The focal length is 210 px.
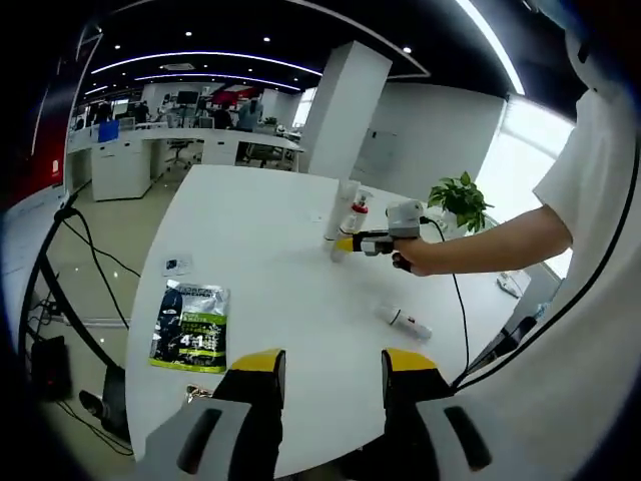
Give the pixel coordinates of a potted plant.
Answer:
[458,199]

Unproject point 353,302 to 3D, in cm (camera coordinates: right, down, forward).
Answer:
(4.4, 9.3, 40.3)

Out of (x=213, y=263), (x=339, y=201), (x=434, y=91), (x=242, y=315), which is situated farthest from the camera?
(x=434, y=91)

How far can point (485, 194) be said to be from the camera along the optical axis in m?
1.96

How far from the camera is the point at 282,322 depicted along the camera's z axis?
314 millimetres

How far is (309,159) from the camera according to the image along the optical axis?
2672 millimetres

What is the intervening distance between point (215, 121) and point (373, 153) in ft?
10.12

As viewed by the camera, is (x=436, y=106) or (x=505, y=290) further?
(x=436, y=106)

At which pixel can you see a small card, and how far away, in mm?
(177,265), 323 mm

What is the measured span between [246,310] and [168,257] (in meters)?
0.20

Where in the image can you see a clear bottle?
(404, 321)

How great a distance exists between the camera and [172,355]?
0.20 m

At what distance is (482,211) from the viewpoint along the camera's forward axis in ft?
3.17

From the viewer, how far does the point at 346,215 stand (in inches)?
19.09

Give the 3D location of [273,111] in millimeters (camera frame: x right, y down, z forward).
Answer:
(-1649, -4172, 5040)

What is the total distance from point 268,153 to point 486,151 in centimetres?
321.1

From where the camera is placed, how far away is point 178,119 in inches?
129.39

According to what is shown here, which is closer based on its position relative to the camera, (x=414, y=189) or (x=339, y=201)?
(x=339, y=201)

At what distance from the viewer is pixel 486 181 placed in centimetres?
193.0

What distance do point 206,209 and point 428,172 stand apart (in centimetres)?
288.0
